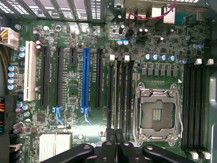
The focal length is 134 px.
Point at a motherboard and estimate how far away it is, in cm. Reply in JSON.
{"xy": [71, 84], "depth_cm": 20.9}
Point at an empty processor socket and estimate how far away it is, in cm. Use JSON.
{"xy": [157, 115], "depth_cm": 21.6}
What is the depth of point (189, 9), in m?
0.198
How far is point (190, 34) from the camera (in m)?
0.224
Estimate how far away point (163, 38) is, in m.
0.220
